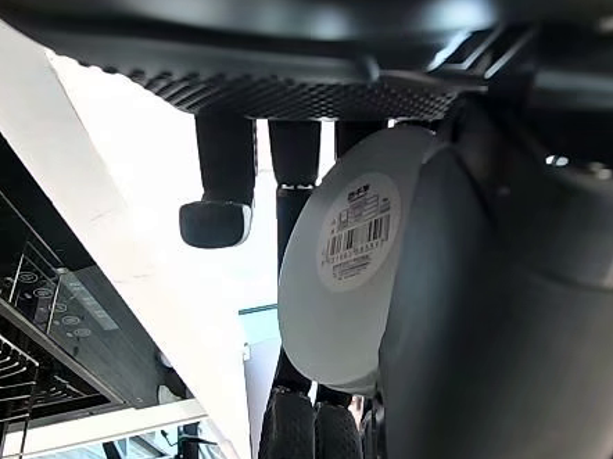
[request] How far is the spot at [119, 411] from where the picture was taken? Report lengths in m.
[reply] 0.610
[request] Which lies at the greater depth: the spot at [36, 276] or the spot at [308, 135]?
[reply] spot at [36, 276]
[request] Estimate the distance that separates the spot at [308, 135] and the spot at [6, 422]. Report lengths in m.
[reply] 0.627
